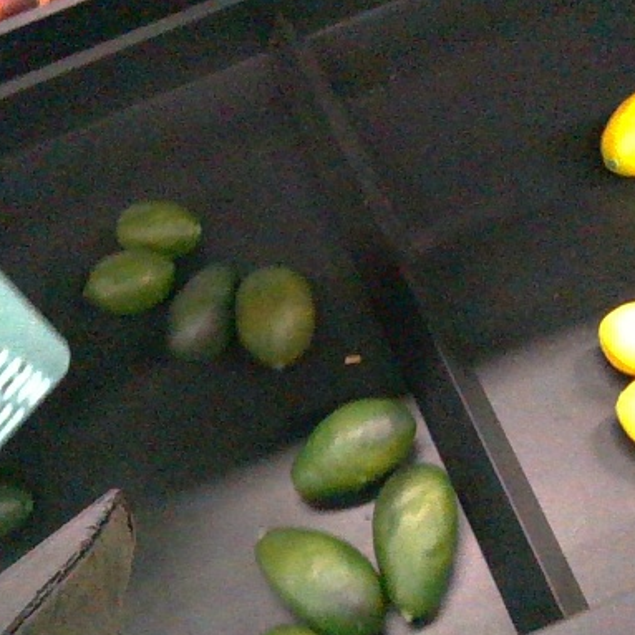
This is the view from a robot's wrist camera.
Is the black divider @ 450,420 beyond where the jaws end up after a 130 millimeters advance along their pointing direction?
yes
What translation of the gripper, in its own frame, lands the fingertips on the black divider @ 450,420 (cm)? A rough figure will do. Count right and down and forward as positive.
[8, 21, 32]
